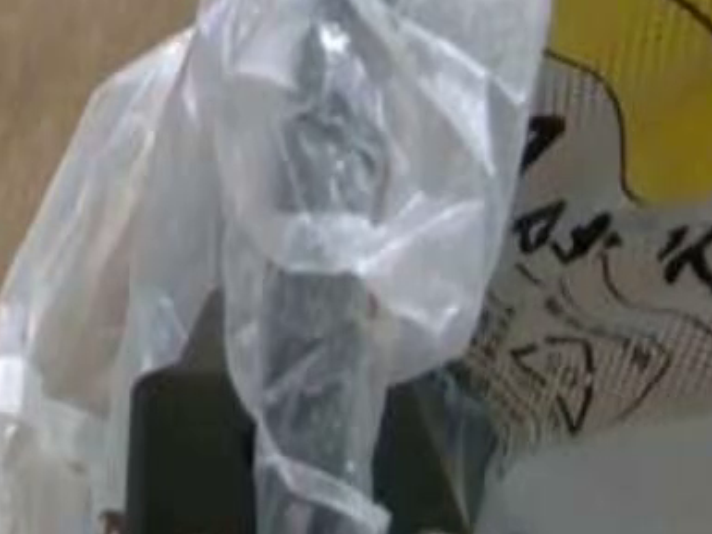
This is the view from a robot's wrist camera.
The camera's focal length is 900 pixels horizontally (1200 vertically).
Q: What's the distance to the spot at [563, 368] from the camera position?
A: 28.5 centimetres
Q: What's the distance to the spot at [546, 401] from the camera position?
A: 29.6 centimetres
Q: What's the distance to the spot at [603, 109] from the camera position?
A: 23.4 centimetres
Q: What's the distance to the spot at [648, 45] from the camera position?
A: 22.1 centimetres
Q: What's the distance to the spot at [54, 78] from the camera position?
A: 50.9 centimetres
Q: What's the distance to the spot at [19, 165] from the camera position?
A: 47.8 centimetres
